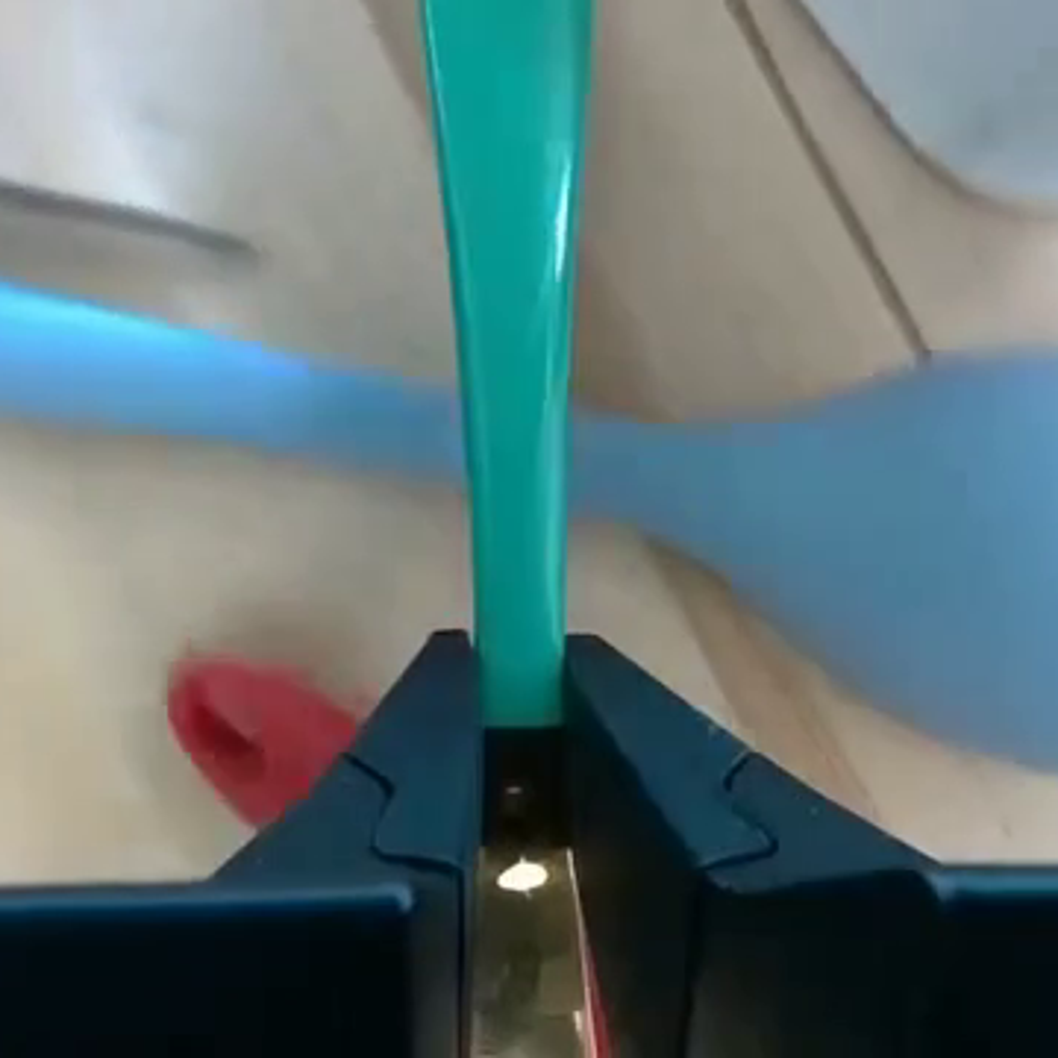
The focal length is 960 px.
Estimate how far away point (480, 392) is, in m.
0.088
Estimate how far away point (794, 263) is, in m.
0.131
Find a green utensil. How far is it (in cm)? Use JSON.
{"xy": [506, 324], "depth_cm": 8.7}
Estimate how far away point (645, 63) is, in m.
0.133
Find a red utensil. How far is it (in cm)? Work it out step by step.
Location: (251, 727)
Opposite edges: (203, 774), (291, 668)
Size in pixels = sqrt((291 - 203)^2 + (774 - 668)^2) = 138 px
True size: about 1.9 cm
Distance = focal length * true size / size in pixels = 960 * 1.9 / 138 = 13.2 cm
